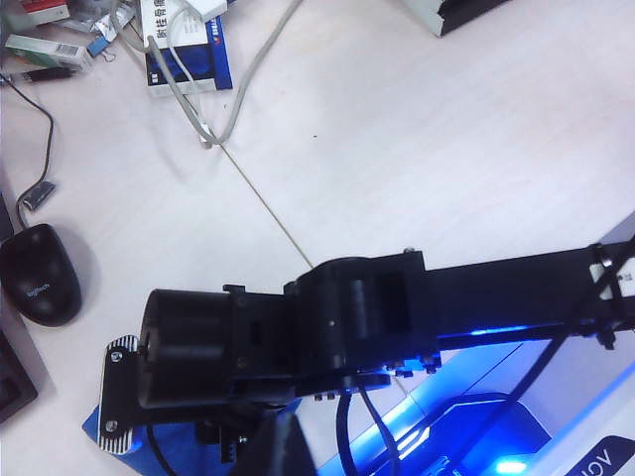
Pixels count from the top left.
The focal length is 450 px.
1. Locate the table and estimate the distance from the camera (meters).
(x=417, y=149), 0.542 meters
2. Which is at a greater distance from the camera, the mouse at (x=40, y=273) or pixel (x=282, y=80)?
pixel (x=282, y=80)
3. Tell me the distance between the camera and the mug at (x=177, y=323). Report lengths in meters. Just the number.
No mug in this image.
